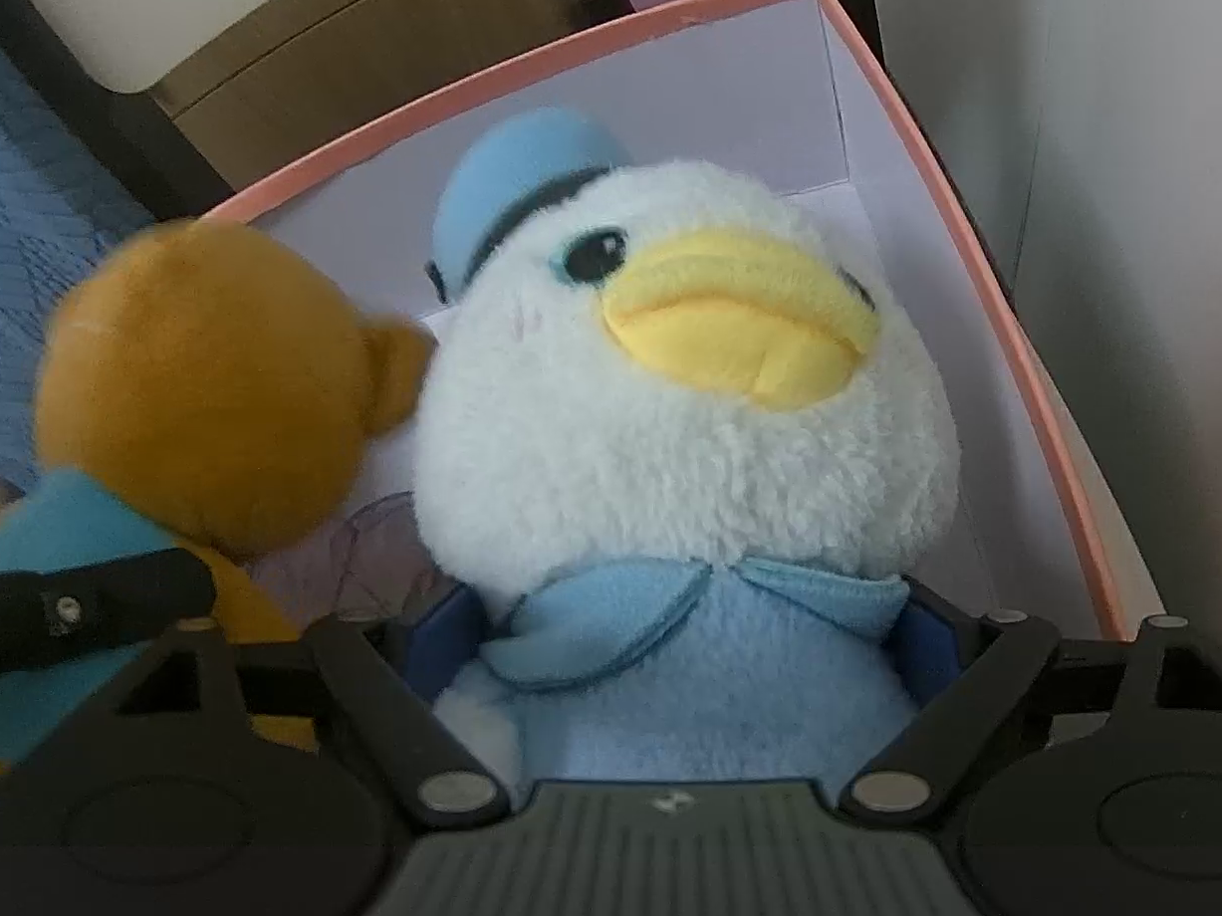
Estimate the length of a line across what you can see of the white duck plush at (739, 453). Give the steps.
Actual size ≈ 9.0 cm
Endpoints: (416, 453), (957, 453)
Apparent size = 957 − 416 = 541 px
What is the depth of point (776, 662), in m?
0.096
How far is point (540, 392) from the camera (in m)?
0.109
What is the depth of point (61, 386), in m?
0.125
